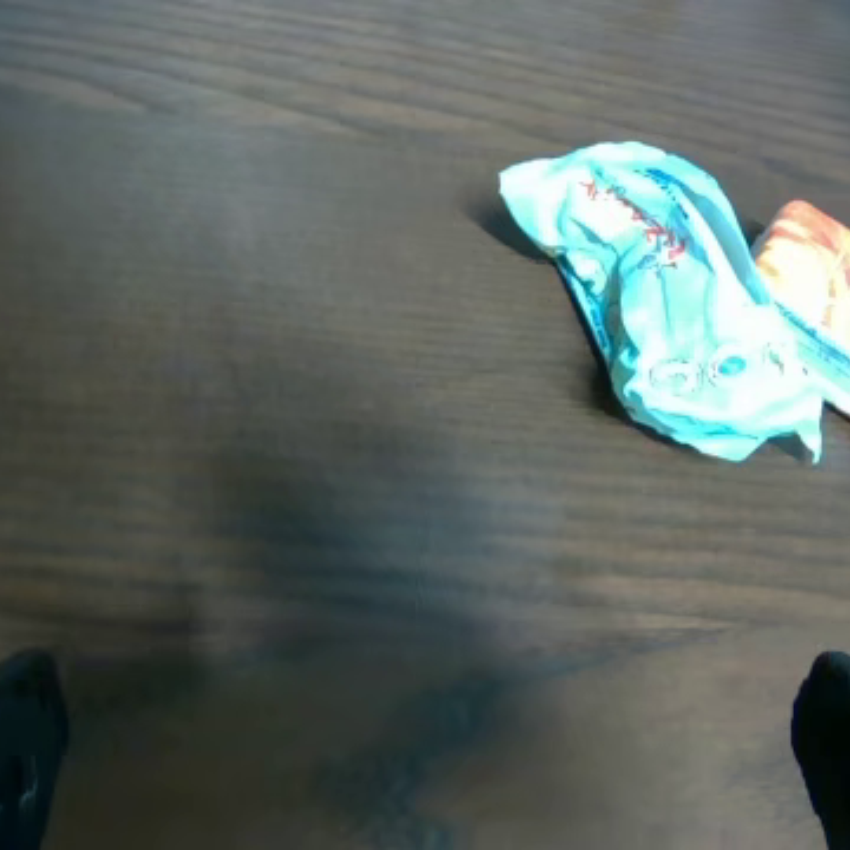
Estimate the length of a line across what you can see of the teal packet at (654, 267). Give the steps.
Actual size ≈ 10.1 cm
Edges: (586, 150), (757, 444)
Apparent size = √((757 - 586)² + (444 - 150)²) = 340 px
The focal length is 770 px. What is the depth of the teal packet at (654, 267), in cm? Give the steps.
Depth = focal length × actual size / apparent size = 770 × 10.1 / 340 = 22.9 cm
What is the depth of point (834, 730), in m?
0.082
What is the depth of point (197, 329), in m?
0.218
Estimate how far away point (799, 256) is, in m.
0.237
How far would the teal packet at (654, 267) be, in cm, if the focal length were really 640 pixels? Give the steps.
Depth = focal length × actual size / apparent size = 640 × 10.1 / 340 = 19.0 cm
